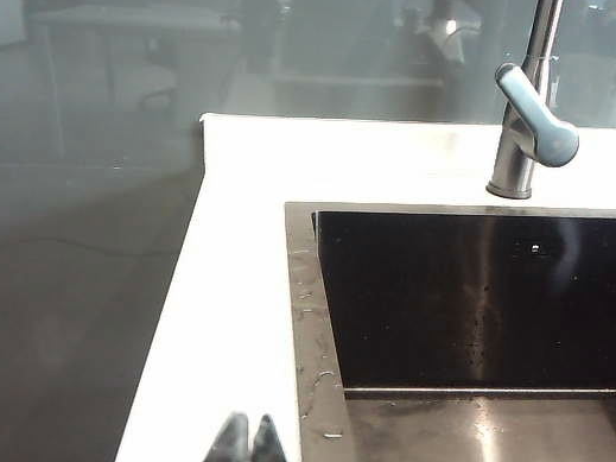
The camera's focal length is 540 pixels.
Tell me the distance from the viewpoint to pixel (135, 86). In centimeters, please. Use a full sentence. The range from the camera to pixel (135, 86) is 58.2 centimeters.
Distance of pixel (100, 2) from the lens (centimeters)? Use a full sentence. Pixel (100, 2) appears at a camera distance of 54.5 centimeters.
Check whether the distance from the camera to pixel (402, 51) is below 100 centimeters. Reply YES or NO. YES
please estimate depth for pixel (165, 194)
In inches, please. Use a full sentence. The distance between the lens and pixel (165, 194) is 24.9 inches.
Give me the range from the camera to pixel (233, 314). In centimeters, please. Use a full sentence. Pixel (233, 314) has a depth from the camera of 33.3 centimeters.
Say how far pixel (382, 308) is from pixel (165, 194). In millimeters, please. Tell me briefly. Straight-line distance, pixel (382, 308) to pixel (165, 194): 288 millimeters.
